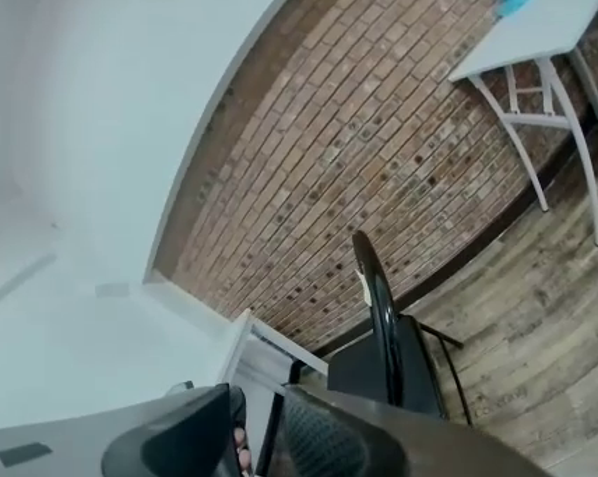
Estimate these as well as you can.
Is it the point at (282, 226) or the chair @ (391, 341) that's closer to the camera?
chair @ (391, 341)
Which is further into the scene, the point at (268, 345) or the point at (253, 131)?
point at (268, 345)
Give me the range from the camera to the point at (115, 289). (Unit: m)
1.01
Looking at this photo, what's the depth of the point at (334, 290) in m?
1.17
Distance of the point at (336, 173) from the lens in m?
0.93
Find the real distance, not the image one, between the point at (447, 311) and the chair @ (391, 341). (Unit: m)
0.91
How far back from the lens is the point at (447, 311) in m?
0.91
